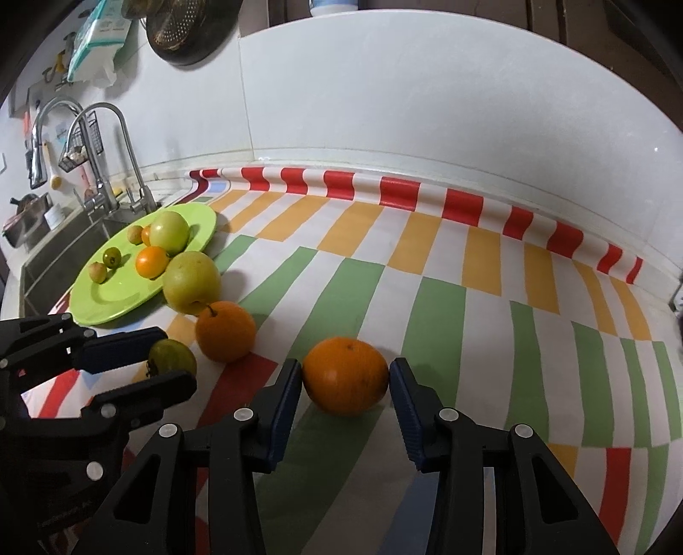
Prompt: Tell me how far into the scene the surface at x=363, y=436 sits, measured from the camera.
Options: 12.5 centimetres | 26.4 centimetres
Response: 12.5 centimetres

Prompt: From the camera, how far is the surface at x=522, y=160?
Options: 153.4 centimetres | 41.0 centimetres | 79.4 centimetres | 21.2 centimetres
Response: 21.2 centimetres

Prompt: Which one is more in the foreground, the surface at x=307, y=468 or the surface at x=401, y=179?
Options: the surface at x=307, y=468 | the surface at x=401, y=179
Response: the surface at x=307, y=468

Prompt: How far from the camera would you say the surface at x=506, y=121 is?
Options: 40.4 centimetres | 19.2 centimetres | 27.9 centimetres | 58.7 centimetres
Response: 19.2 centimetres

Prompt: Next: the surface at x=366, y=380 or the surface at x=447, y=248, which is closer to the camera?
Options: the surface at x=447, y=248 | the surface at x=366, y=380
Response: the surface at x=366, y=380

